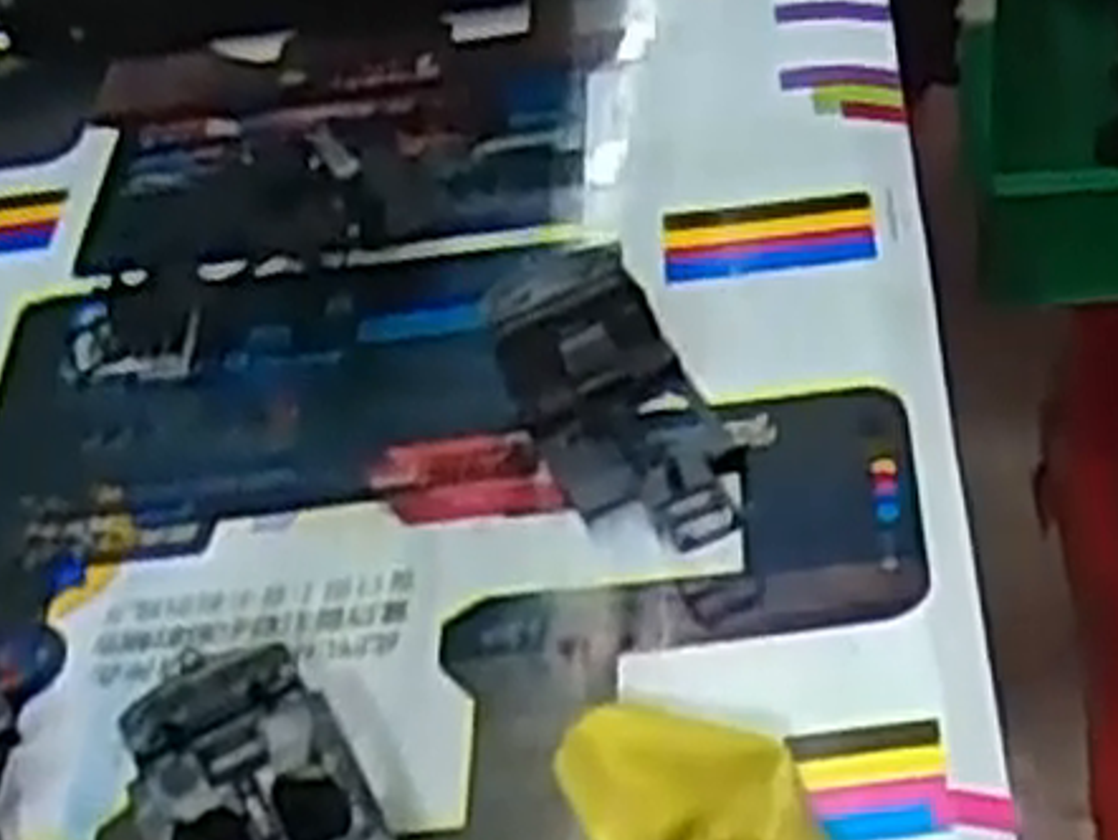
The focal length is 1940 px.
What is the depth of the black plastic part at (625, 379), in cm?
52.6
